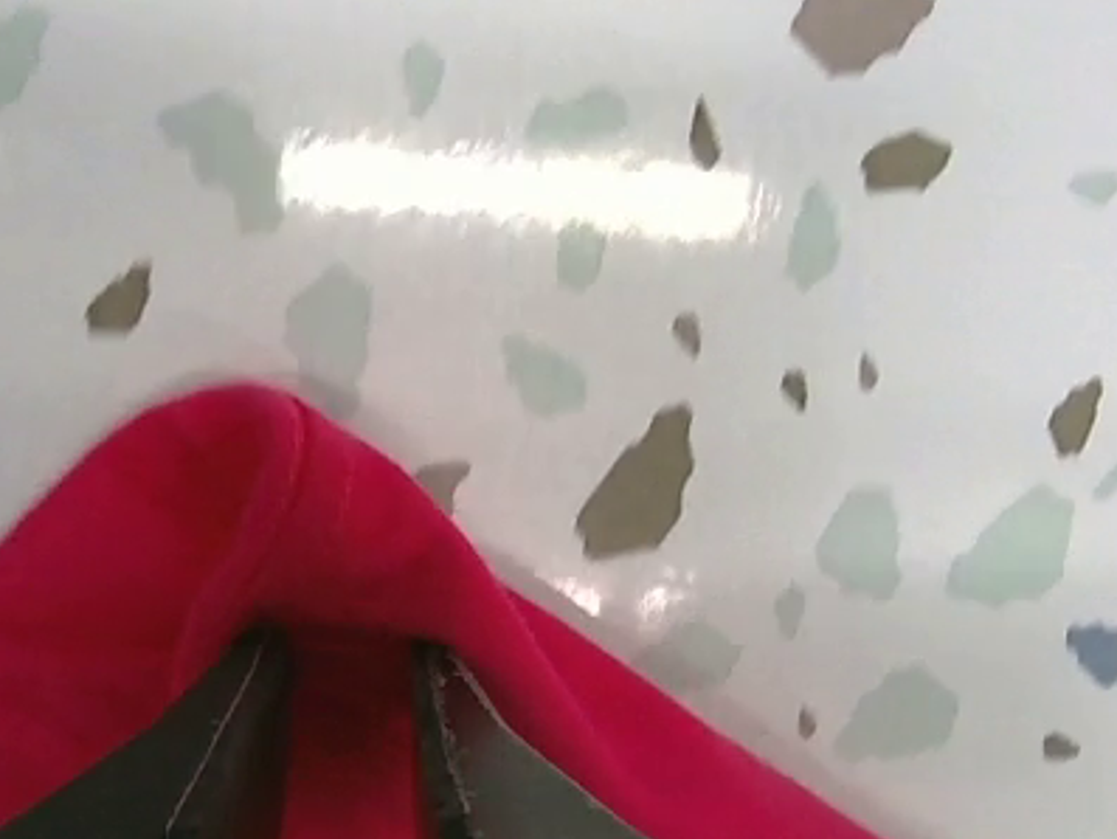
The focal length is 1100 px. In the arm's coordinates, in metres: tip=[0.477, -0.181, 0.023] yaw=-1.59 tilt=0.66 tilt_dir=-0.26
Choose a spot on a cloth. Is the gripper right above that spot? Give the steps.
Cloth: at (229, 508)
Spot straight below the gripper: (345, 654)
Error right in the image ≈ -0.015 m
Error up in the image ≈ 0.022 m
Image right, in the arm's axes = (cos(yaw), sin(yaw)) = (cos(-1.59), sin(-1.59)) = (-0.019, -1.000)
Image up, in the arm's axes = (-sin(yaw), cos(yaw)) = (1.000, -0.019)
Move = error right × image right + error up × image up = -0.015 × (-0.019, -1.000) + 0.022 × (1.000, -0.019) = (0.022, 0.015) m
Goal = tip + move = (0.477, -0.181) + (0.022, 0.015) = (0.499, -0.166) m
Length of the move = √(0.022² + 0.015²) = 0.027 m
Lined up (within 0.02 m)? 0.027 ≥ 0.02, so no
